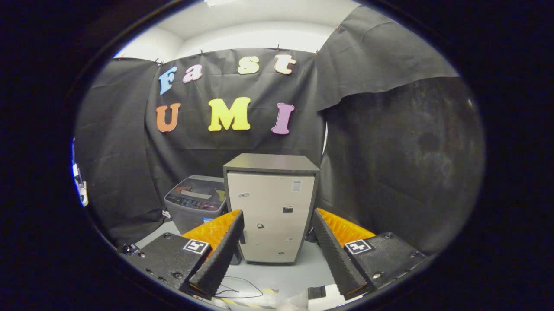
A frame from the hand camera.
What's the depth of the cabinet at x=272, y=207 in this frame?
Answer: It's roughly 58.0 cm from the lens.
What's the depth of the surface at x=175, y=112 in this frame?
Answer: It's roughly 94.9 cm from the lens.
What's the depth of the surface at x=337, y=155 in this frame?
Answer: It's roughly 92.3 cm from the lens.
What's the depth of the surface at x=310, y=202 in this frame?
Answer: It's roughly 58.2 cm from the lens.
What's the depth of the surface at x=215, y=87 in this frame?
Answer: It's roughly 95.9 cm from the lens.
